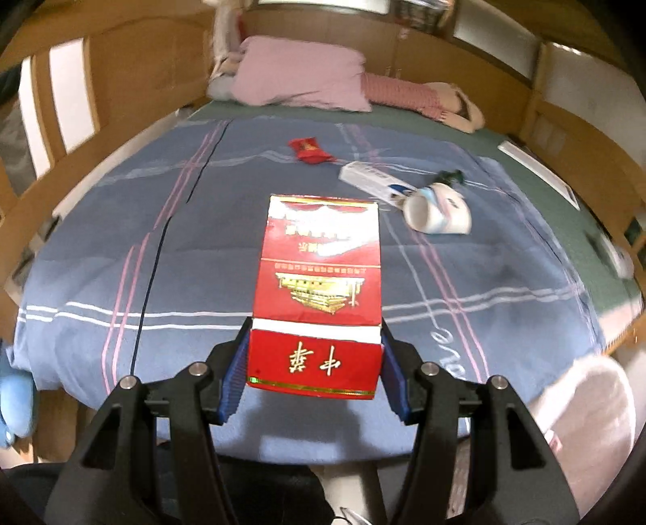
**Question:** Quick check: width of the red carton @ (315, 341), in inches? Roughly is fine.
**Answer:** About 2 inches across.

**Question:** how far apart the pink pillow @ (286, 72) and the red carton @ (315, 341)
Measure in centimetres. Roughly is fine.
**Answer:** Close to 90 centimetres.

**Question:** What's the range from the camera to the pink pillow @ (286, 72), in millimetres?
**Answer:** The depth is 678 millimetres.

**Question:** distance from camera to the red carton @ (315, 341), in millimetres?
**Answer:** Around 101 millimetres.

